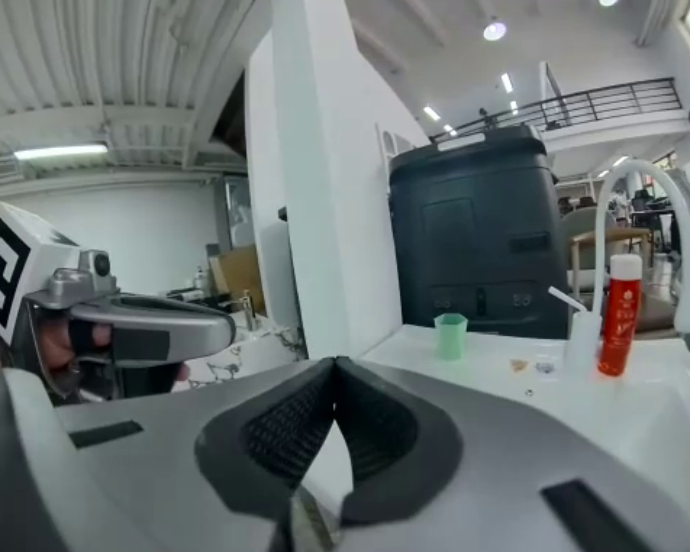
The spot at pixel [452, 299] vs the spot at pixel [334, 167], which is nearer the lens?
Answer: the spot at pixel [334, 167]
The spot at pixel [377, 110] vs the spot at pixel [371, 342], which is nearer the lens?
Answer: the spot at pixel [371, 342]
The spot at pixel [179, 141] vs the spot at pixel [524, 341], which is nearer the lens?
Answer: the spot at pixel [524, 341]
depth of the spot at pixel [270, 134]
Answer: 1.332 metres
